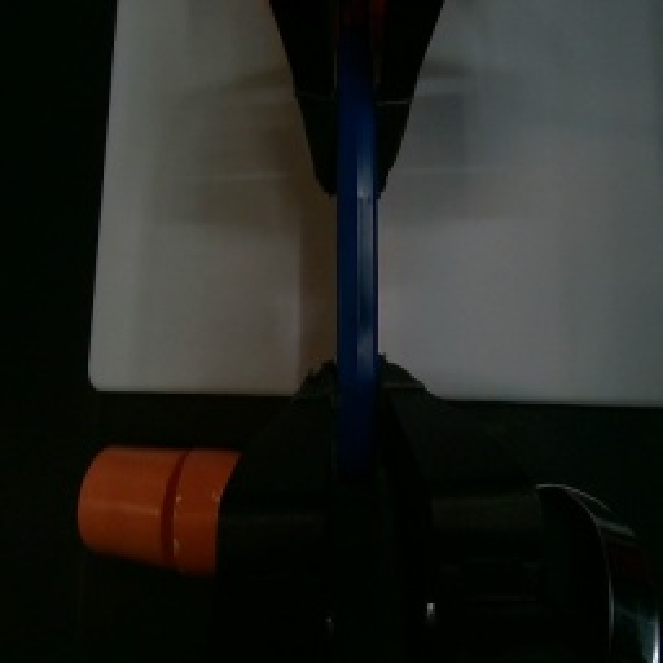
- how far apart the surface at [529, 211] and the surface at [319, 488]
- 14.0 cm
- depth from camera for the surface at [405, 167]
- 17.8 cm
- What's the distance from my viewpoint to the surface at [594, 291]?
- 16.3 cm
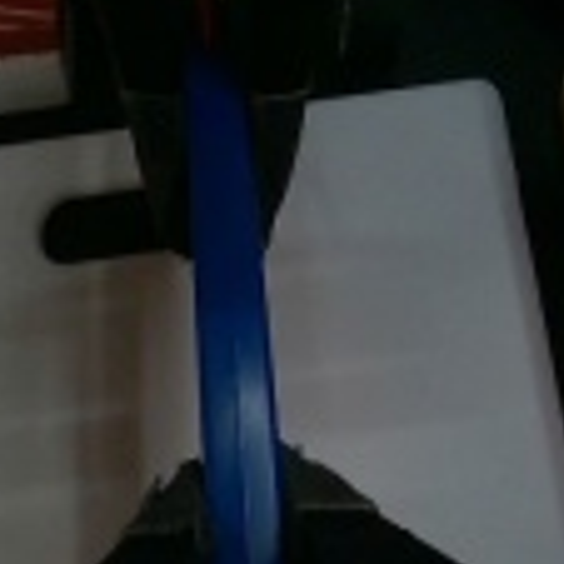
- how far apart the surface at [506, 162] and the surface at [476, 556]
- 11.6 cm
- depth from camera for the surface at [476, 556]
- 24.4 cm
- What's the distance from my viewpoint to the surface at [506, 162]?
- 30.4 cm
